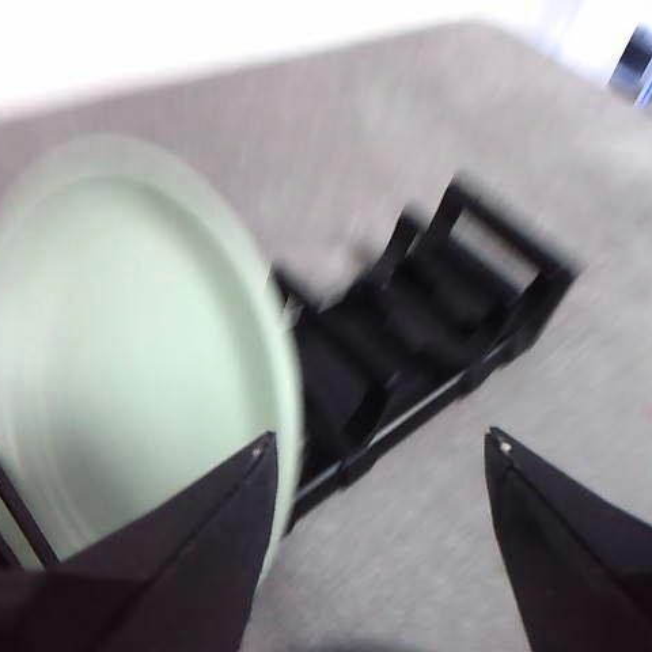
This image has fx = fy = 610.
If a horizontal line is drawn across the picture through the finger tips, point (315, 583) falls below it.
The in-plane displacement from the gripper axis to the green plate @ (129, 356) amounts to 11.4 cm left and 3.9 cm down.
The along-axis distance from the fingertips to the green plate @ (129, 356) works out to 14.3 cm.
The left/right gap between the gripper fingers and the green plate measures 11.4 cm left.
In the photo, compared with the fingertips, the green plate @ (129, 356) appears higher.
